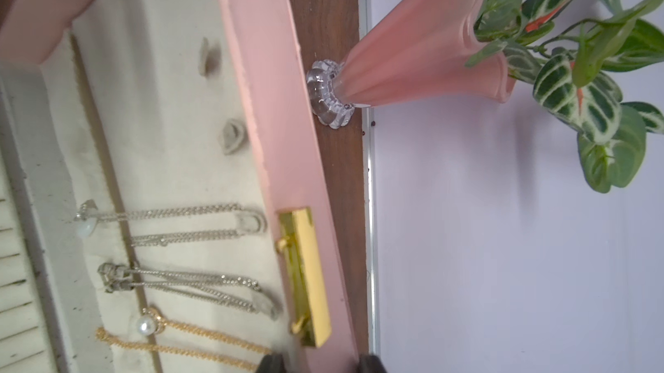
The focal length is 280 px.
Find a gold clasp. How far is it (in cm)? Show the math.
Position in the image: (304, 276)
Edges: (290, 210), (314, 346)
Size in pixels = √((314 - 290)² + (346 - 210)²) = 138 px
Actual size ≈ 3.5 cm
Depth = focal length × actual size / size in pixels = 280 × 3.5 / 138 = 7.1 cm
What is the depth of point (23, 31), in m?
0.138
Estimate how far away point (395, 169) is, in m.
0.410
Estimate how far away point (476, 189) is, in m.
0.338
